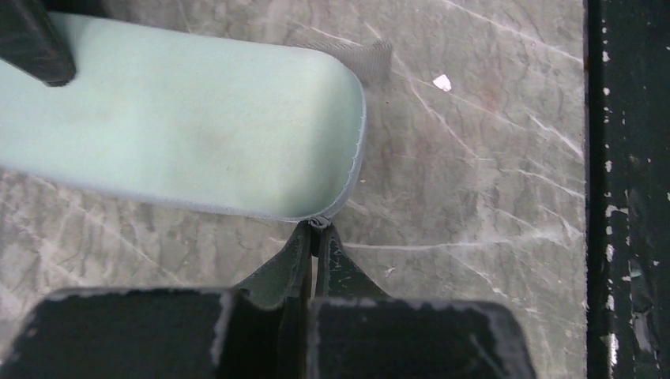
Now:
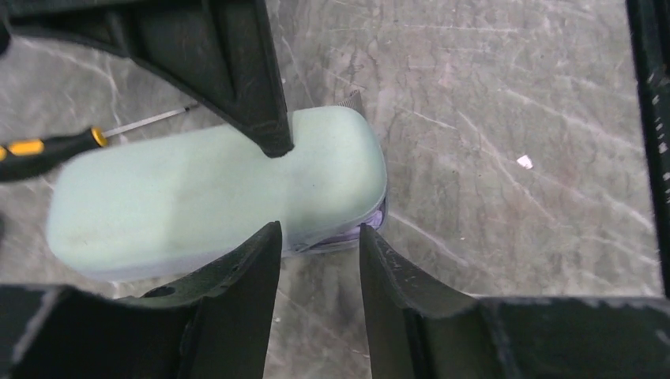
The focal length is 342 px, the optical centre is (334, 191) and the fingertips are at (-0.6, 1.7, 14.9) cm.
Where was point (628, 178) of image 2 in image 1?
[562, 96]
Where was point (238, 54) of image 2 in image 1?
out of view
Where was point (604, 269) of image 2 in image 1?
[523, 207]
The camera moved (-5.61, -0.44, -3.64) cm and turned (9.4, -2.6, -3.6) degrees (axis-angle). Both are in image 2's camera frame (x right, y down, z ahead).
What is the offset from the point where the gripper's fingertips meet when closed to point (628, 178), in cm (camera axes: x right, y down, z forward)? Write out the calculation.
Same point in image 1: (562, 96)
Lens distortion: small
Without the rotation = (562, 96) rotated by (-9.4, 2.6, 3.6) degrees = (582, 167)
Disparity in x = 582 - 628 = -46 px
Pixels from centre = 582 - 334 = 248 px
Depth = (focal length * move right - pixels from centre * move ahead) / disparity = (342 * (-5.61) - 248 * (-3.64)) / (-46) = (-1918.62 - (-902.72)) / (-46) = -1015.9 / (-46) = 22.1 cm
Right of the camera: about 19.3 cm
Down from the camera: about -0.9 cm
Offset = (right, down, depth) - fingertips = (19.3, -0.9, 22.1) - (-0.6, 1.7, 14.9) = (19.9, -2.6, 7.2) cm
Between the fingers? no
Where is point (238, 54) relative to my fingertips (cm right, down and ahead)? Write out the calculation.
Same point in image 1: out of view, so can't triangulate
Estimated depth: about 15.9 cm
Right of the camera = (x - centre x) * depth / focal length = (238 - 334) * 15.9 / 342 = -4.5 cm
Down from the camera = (y - centre y) * depth / focal length = (54 - 191) * 15.9 / 342 = -6.4 cm
Offset = (right, down, depth) - fingertips = (-4.5, -6.4, 15.9) - (-0.6, 1.7, 14.9) = (-3.9, -8.1, 1.0) cm
Between the fingers? no
